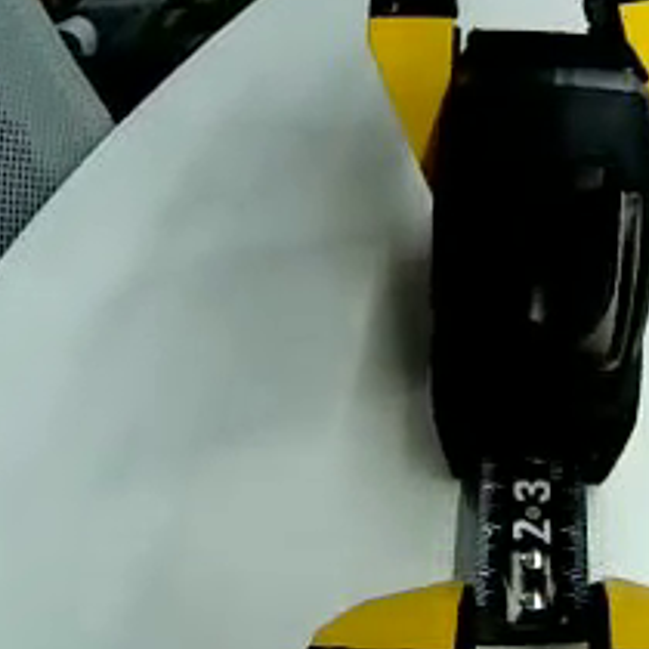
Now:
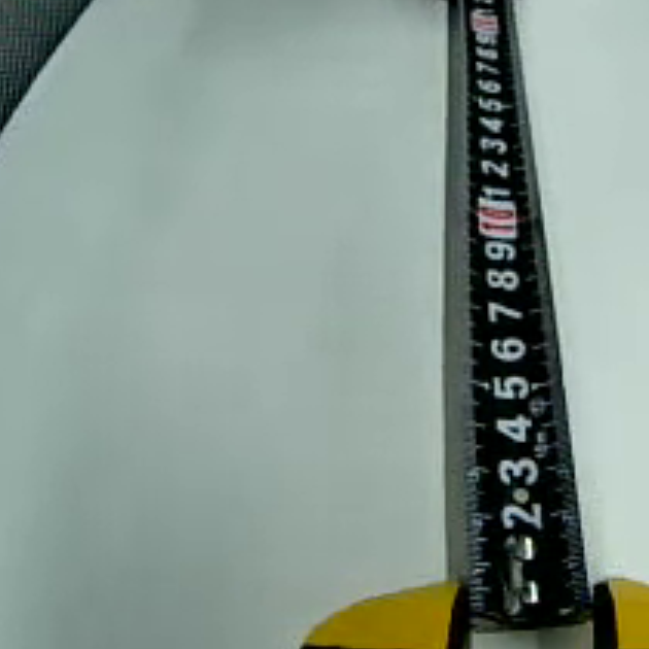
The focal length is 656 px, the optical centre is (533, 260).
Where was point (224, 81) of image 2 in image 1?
[87, 599]
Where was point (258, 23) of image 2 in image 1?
[151, 463]
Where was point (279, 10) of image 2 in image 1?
[186, 442]
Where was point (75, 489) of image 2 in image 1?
out of view
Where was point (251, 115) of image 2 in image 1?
out of view
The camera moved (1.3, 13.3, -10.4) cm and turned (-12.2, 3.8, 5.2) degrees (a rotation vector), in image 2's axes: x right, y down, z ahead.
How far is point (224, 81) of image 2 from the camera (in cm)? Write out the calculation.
In image 1: (87, 599)
Lens distortion: too large to triangulate
Estimated depth ≈ 22.5 cm
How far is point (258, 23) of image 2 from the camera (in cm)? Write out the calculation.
In image 1: (151, 463)
Lens distortion: too large to triangulate
Estimated depth ≈ 25.0 cm
